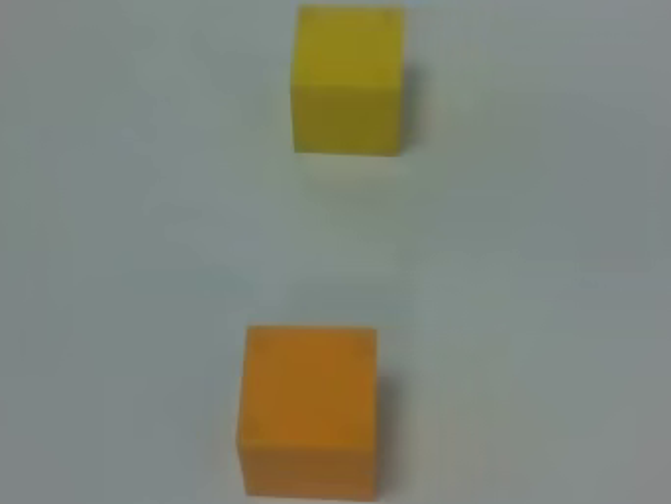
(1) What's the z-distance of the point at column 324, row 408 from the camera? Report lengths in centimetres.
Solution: 35.2
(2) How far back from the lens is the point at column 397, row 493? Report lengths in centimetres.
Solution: 37.2
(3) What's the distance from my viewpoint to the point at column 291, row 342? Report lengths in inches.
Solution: 14.4
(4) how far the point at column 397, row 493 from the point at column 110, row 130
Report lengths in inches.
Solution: 7.4
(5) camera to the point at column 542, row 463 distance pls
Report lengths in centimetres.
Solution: 37.7
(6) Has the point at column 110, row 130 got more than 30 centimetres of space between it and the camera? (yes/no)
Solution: Yes
